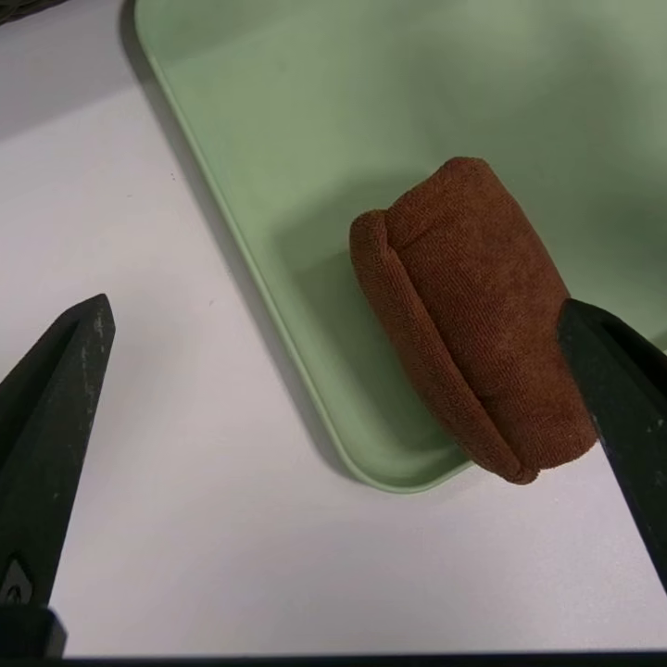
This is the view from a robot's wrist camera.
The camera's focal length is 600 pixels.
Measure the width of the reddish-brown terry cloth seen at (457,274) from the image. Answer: 71 mm.
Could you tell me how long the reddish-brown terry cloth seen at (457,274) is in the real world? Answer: 120 mm.
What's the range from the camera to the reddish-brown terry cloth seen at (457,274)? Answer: 226 mm.
